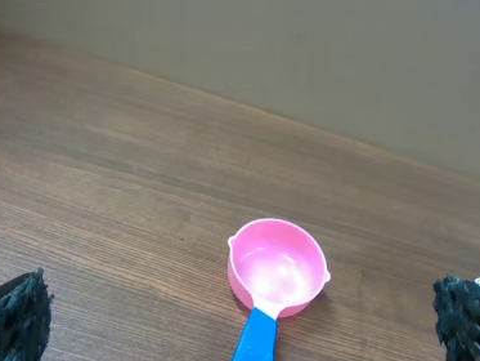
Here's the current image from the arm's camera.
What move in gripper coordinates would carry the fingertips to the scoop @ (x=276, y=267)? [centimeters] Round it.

Right 2 cm, down 16 cm, forward 20 cm.

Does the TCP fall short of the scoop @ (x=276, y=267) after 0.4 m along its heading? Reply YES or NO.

NO.

